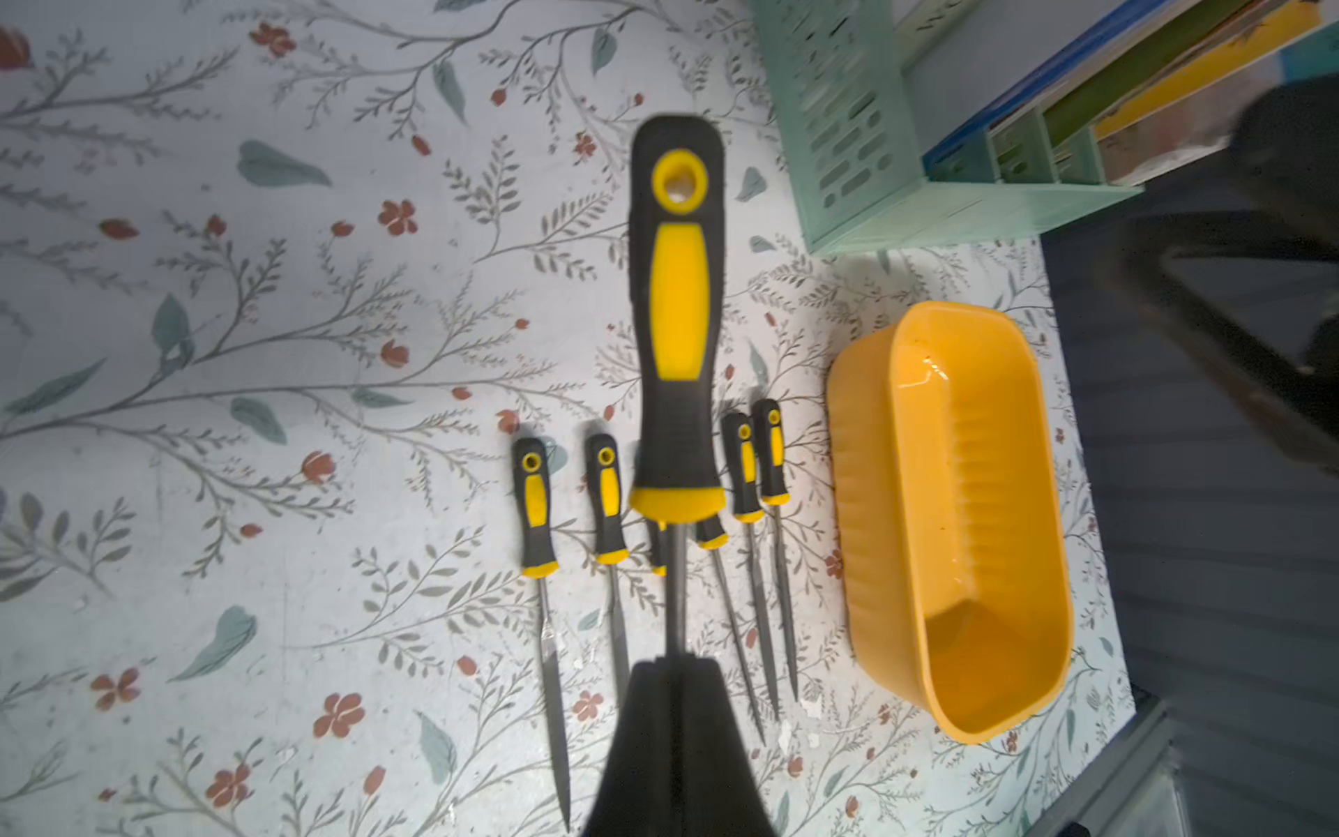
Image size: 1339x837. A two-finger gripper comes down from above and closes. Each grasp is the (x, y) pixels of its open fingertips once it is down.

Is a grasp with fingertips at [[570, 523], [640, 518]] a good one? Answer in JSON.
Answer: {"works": true}

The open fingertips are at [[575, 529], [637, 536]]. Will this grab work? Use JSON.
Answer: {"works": true}

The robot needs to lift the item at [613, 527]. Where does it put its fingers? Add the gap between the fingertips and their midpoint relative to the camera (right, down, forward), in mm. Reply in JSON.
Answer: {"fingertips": [[573, 536], [639, 524]], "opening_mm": 35, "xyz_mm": [-31, 54, 240]}

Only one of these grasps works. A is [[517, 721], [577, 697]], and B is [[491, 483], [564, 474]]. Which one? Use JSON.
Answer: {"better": "B", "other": "misses"}

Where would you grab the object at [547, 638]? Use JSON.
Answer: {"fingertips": [[496, 565], [575, 545]]}

